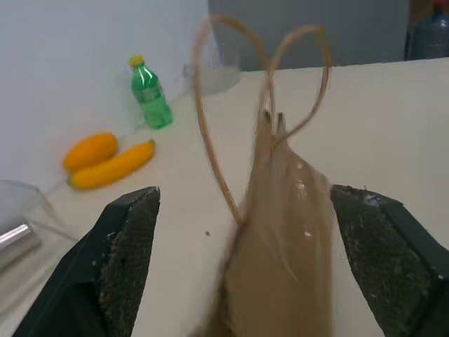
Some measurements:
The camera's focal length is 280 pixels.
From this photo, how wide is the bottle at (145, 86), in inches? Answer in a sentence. Side to side, the width of the bottle at (145, 86) is about 2.3 inches.
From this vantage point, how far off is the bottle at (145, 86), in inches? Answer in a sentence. Looking through the camera, the bottle at (145, 86) is about 22.9 inches away.
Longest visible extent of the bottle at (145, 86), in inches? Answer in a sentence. The estimated length of the bottle at (145, 86) is 6.3 inches.
